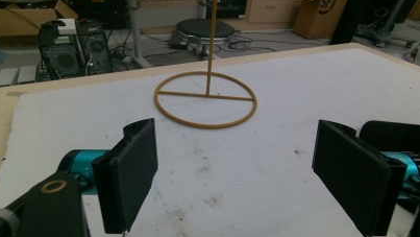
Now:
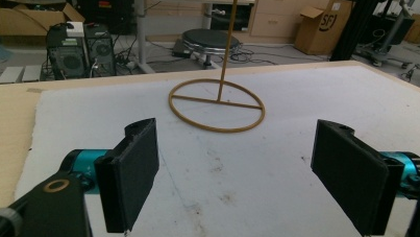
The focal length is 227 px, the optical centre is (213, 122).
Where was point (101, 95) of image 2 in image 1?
[83, 95]
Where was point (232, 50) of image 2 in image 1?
[229, 39]
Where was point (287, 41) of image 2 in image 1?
[286, 26]
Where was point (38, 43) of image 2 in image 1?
[32, 43]
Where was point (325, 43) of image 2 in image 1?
[325, 26]
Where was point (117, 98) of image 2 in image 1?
[100, 98]
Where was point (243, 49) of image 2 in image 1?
[241, 37]
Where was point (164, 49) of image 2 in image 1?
[160, 42]
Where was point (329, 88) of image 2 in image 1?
[327, 74]
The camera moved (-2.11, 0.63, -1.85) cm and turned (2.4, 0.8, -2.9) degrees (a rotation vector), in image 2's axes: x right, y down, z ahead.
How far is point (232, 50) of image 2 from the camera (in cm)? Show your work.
Same point in image 1: (229, 39)
Lens distortion: small
Without the rotation = (229, 39) rotated by (-2.4, -0.8, 2.9) degrees = (229, 51)
Shift in x = 229 - 232 = -3 px, too small to triangulate
Depth by eye ≈ 119.6 cm
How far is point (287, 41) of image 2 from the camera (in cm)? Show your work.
Same point in image 1: (286, 26)
Lens distortion: small
Without the rotation = (286, 26) rotated by (-2.4, -0.8, 2.9) degrees = (286, 41)
Shift in x = 286 - 287 = -1 px, too small to triangulate
Depth by eye ≈ 296.6 cm
